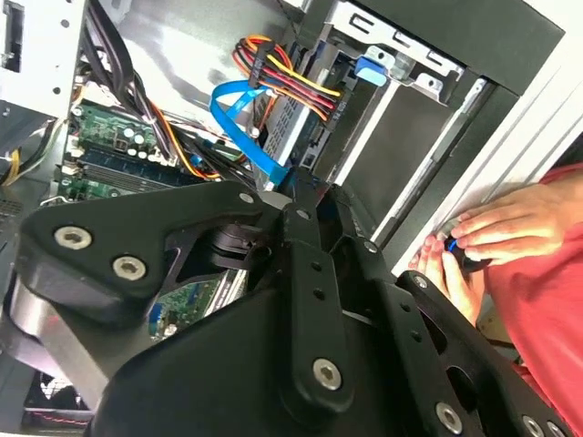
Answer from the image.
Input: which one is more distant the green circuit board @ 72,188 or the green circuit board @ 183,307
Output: the green circuit board @ 183,307
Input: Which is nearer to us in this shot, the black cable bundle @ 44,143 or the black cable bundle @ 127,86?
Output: the black cable bundle @ 127,86
